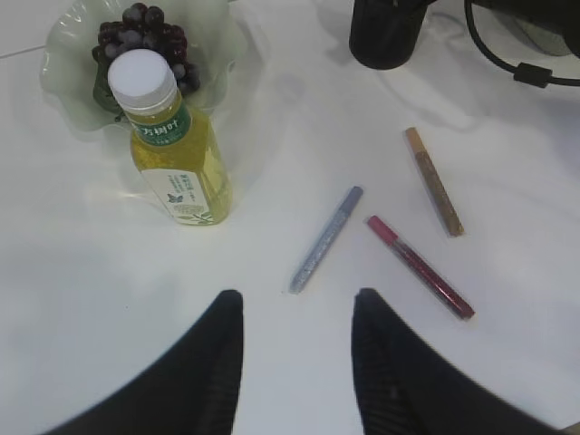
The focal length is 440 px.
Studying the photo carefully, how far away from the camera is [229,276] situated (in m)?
0.441

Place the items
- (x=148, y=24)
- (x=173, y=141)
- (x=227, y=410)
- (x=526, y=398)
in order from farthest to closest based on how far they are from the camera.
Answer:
1. (x=148, y=24)
2. (x=526, y=398)
3. (x=173, y=141)
4. (x=227, y=410)

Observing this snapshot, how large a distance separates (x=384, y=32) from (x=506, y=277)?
0.284m

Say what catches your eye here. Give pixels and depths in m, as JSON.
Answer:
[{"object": "bottle", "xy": [173, 149], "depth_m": 0.337}]

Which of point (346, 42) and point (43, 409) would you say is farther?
point (346, 42)

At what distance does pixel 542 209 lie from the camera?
463mm

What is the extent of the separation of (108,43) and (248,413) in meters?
0.405

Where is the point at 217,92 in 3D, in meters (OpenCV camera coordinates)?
(-0.082, -0.122, 0.497)

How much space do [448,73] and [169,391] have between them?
21.18 inches

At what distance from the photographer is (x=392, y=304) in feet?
1.403

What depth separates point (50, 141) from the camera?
1.665ft

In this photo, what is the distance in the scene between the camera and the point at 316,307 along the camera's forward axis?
0.428 m

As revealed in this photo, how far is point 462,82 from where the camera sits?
1.734 feet

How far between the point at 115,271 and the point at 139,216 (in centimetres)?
6.1

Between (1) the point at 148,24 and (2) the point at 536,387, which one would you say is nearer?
(2) the point at 536,387

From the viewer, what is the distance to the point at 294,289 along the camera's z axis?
429mm

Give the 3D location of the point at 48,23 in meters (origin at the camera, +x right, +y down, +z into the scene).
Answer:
(-0.310, -0.230, 0.576)

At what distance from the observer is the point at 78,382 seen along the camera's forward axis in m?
0.406
